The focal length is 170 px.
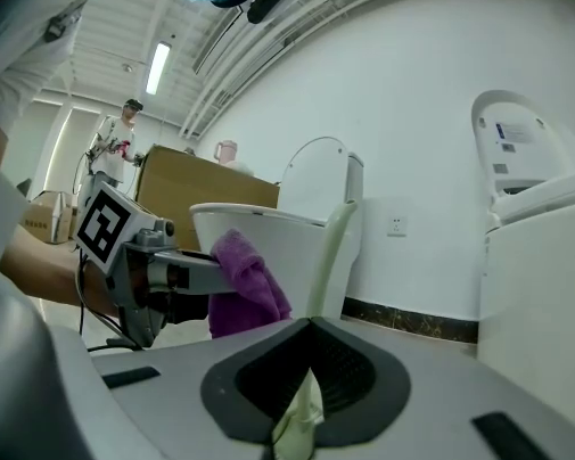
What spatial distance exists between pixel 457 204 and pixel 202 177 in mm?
1021

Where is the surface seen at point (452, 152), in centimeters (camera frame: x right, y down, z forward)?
(67.0, -33.3, 48.5)

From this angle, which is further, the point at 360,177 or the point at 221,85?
the point at 221,85

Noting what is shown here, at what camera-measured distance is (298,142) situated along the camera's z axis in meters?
1.172

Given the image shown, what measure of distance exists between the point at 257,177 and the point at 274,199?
27.17 inches

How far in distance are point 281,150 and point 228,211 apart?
1.127 meters

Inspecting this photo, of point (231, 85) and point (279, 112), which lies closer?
point (279, 112)

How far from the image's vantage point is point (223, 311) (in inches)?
6.33

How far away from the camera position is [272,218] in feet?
1.203

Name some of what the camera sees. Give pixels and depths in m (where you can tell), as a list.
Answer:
- cloth [243, 280]: 0.143 m
- brush handle [333, 255]

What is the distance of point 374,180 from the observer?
0.744 m

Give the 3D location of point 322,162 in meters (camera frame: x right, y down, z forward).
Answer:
(0.143, -0.283, 0.676)

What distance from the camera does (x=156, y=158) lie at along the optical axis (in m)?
0.540

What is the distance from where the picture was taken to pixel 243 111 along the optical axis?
2.086 metres

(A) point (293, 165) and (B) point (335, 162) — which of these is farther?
(A) point (293, 165)

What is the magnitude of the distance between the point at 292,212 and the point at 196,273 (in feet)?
2.076

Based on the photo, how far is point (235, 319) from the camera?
0.159 metres

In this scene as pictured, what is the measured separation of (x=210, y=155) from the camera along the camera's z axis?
2793 millimetres
